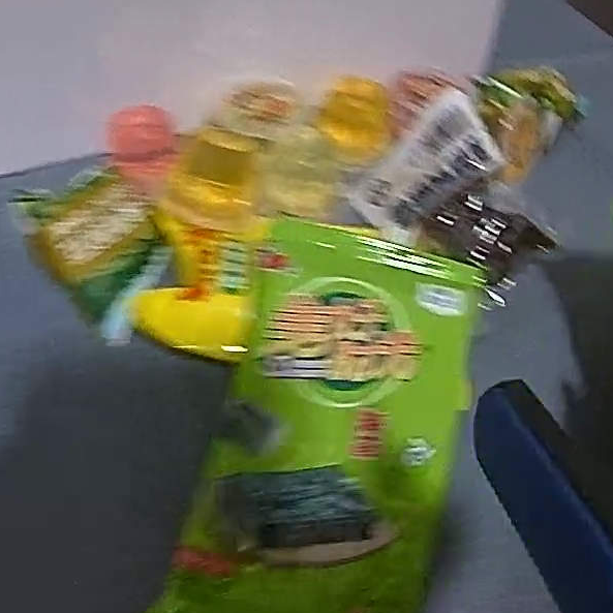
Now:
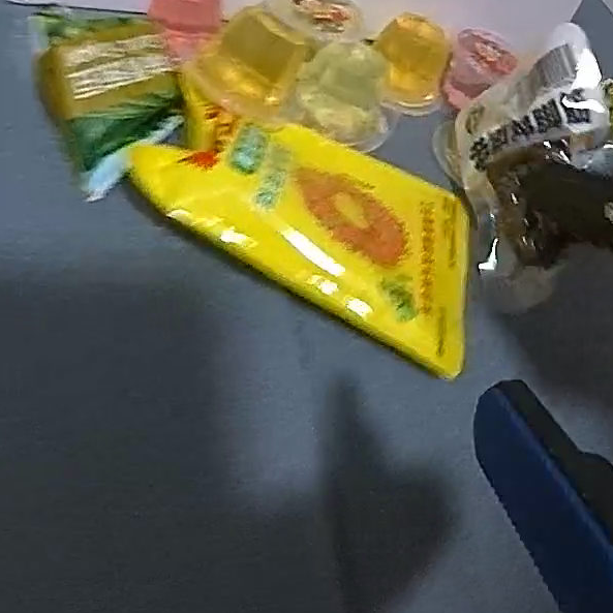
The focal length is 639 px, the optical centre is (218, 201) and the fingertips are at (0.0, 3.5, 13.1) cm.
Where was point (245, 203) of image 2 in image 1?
[244, 317]
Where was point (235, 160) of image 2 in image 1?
[225, 285]
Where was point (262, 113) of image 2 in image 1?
[236, 218]
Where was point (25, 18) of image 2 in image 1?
[5, 195]
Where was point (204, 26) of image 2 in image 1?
[162, 149]
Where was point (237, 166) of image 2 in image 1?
[228, 290]
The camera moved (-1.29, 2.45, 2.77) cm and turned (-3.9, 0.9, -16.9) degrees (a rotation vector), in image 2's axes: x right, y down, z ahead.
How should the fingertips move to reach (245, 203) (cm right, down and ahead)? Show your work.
Same point in image 1: (244, 317)
Lens distortion: small
With the camera's turn undone = (244, 317) rotated by (3.9, -0.9, 16.9) degrees = (206, 274)
Parallax in y = 274 - 203 = 71 px
Pixels from centre = 274 - 201 = 73 px
Depth = (focal length · move down - pixels from centre · move ahead) / parallax = (639 · 2.45 - 73 · 2.77) / 71 = (1565.55 - 202.21) / 71 = 1363.34 / 71 = 19.2 cm
Right of the camera = (x - centre x) · depth / focal length = (245 - 218) · 19.2 / 639 = 0.8 cm
Down from the camera = (y - centre y) · depth / focal length = (203 - 201) · 19.2 / 639 = 0.1 cm
Offset = (right, down, depth) - fingertips = (0.8, 0.1, 19.2) - (0.0, 3.5, 13.1) = (0.8, -3.4, 6.1) cm
Between the fingers? no
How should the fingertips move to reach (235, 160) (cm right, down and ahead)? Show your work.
Same point in image 1: (225, 285)
Lens distortion: small
With the camera's turn undone = (225, 285) rotated by (3.9, -0.9, 16.9) degrees = (197, 239)
Parallax in y = 239 - 160 = 79 px
Pixels from centre = 239 - 201 = 38 px
Depth = (focal length · move down - pixels from centre · move ahead) / parallax = (639 · 2.45 - 38 · 2.77) / 79 = (1565.55 - 105.26) / 79 = 1460.29 / 79 = 18.5 cm
Right of the camera = (x - centre x) · depth / focal length = (235 - 218) · 18.5 / 639 = 0.5 cm
Down from the camera = (y - centre y) · depth / focal length = (160 - 201) · 18.5 / 639 = -1.2 cm
Offset = (right, down, depth) - fingertips = (0.5, -1.2, 18.5) - (0.0, 3.5, 13.1) = (0.5, -4.7, 5.4) cm
Between the fingers? no
